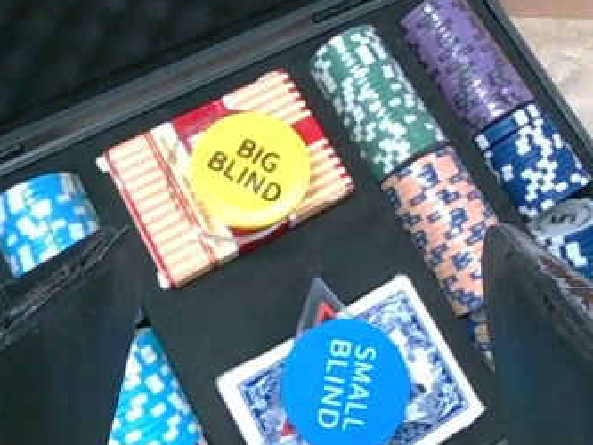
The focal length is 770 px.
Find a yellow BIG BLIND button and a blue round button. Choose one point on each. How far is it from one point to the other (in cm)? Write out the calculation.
Yellow BIG BLIND button: pixel (251, 168), depth ≈ 31.8 cm
Blue round button: pixel (346, 383), depth ≈ 29.3 cm
Difference across the image ≈ 9.0 cm
Depth difference = 31.8 − 29.3 = 2.5 cm
Distance = √(difference across the image² + depth difference²) = √(9.0² + 2.5²) = 9.3 cm
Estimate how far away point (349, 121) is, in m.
0.352
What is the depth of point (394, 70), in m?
0.357
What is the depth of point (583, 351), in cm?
8.9
